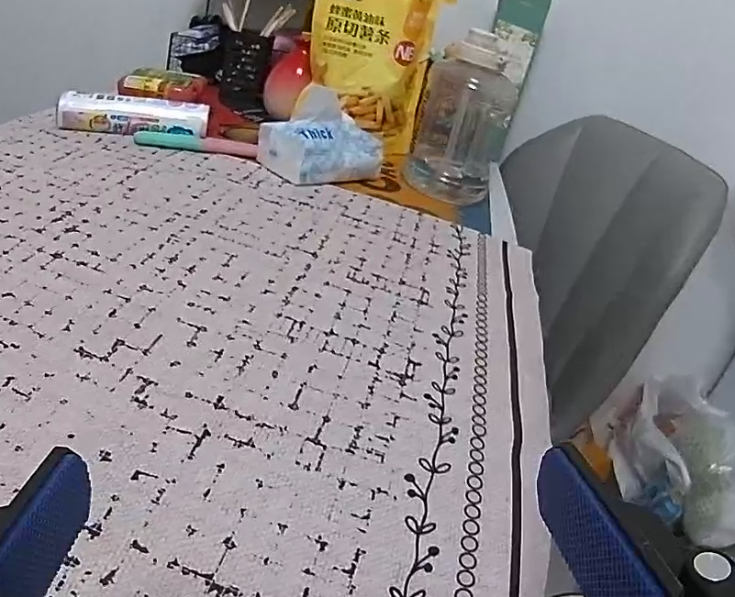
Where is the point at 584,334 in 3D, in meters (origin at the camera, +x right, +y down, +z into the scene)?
(0.368, 0.060, 0.903)

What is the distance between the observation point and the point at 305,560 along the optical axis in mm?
250

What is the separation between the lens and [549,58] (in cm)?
98.4

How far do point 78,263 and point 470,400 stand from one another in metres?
0.315

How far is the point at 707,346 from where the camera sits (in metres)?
1.185

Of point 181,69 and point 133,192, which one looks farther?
point 181,69

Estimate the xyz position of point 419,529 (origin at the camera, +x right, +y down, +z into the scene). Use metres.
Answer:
(0.030, 0.123, 0.284)

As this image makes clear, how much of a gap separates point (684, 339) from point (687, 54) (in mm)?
645

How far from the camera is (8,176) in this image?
0.490 m

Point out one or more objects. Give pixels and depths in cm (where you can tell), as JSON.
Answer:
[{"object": "clear jar", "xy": [458, 123]}, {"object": "yellow snack bag", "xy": [375, 45], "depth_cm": 76.1}, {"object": "desk", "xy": [146, 348], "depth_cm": 34.4}, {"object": "tissue pack", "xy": [320, 150], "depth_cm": 63.8}]

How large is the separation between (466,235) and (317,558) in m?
0.465

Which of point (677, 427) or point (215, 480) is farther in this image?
point (677, 427)

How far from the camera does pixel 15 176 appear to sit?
0.494m

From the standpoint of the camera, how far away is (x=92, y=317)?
13.90 inches

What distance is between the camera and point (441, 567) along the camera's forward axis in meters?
0.265

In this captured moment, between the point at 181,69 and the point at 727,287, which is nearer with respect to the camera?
the point at 181,69

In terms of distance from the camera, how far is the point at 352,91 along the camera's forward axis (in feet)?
2.561

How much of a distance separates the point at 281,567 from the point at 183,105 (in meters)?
0.595
